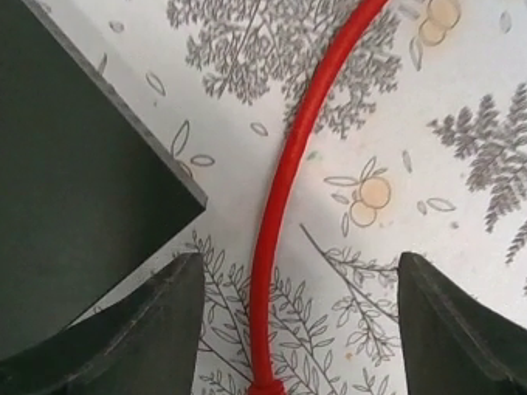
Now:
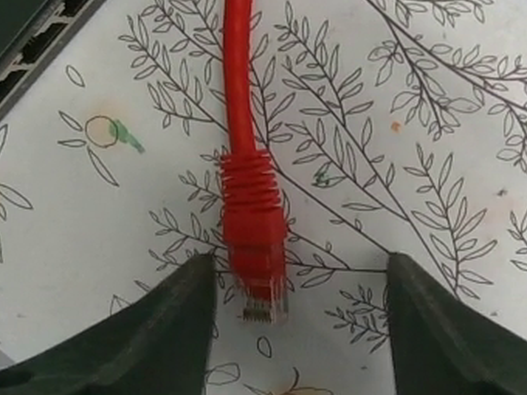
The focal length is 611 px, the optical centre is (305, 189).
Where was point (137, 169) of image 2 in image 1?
hidden
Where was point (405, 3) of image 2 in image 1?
[360, 272]
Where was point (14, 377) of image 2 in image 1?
on the gripper
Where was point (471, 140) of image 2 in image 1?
[401, 365]
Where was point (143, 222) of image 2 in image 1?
out of view
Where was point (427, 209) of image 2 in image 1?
out of view
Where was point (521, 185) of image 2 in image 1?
out of view
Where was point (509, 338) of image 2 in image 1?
on the gripper
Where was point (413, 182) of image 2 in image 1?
out of view
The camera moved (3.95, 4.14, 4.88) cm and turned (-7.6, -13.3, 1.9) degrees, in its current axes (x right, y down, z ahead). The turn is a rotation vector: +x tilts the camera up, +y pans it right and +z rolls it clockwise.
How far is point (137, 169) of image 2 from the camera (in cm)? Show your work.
Same point in image 1: hidden, so can't triangulate
Estimated depth ≈ 15.2 cm
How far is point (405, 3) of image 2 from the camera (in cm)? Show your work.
Same point in image 1: (360, 272)
Lens distortion: small
Corrected for the turn = (360, 272) rotated by (7.6, 13.3, -1.9) degrees = (509, 188)
Parallax in y = 188 - 3 = 185 px
Pixels from centre = 188 - 189 = -1 px
Depth = (focal length × move down - pixels from centre × move ahead) / parallax = (611 × 4.14 - (-1) × 4.88) / 185 = (2529.54 - (-4.88)) / 185 = 2534.42 / 185 = 13.7 cm
